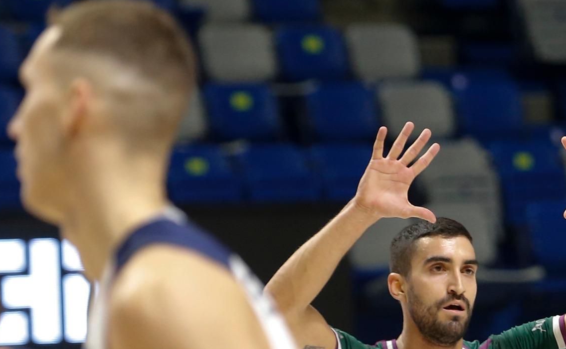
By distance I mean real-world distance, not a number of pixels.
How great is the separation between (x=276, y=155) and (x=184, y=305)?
12967 millimetres

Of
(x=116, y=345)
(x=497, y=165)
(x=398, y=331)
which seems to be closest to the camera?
(x=116, y=345)

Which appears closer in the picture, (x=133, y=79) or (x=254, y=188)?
(x=133, y=79)

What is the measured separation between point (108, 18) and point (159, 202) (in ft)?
0.95

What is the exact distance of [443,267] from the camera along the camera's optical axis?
7.35 meters

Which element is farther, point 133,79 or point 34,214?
point 34,214

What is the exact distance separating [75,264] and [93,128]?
29.6 ft

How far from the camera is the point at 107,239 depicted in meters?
3.00

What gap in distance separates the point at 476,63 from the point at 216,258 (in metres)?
18.6

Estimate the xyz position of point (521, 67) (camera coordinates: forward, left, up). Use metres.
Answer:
(21.27, -2.52, 1.13)

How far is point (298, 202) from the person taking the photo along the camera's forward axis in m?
13.4

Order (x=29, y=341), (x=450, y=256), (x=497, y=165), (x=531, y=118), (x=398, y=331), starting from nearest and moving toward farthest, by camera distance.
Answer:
(x=450, y=256) < (x=29, y=341) < (x=398, y=331) < (x=497, y=165) < (x=531, y=118)

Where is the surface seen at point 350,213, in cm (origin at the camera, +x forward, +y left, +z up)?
(614, -21, -12)

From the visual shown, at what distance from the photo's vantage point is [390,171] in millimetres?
6262

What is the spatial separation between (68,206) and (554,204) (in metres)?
12.8

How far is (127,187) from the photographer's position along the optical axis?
118 inches

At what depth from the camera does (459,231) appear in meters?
7.49

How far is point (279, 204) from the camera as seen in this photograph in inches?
524

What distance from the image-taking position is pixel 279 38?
17.8 m

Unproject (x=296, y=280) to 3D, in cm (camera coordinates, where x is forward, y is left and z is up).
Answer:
(632, -4, -33)

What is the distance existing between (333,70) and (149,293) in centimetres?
1555

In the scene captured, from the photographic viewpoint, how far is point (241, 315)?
8.82 ft

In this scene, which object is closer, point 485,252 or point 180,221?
point 180,221
